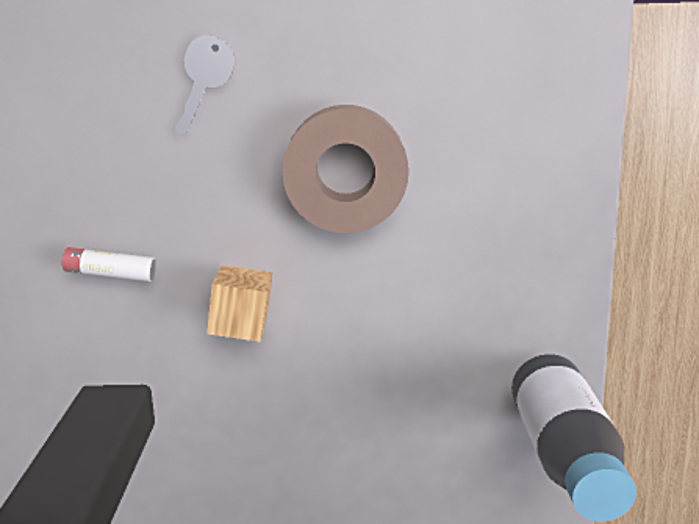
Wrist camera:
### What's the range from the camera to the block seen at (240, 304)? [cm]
39.0 cm

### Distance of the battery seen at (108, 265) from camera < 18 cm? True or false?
false

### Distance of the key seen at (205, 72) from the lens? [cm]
37.5 cm

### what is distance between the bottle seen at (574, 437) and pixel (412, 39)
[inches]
8.7 in

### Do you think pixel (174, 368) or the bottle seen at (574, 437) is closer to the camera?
the bottle seen at (574, 437)

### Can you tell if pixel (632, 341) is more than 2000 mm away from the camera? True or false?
false

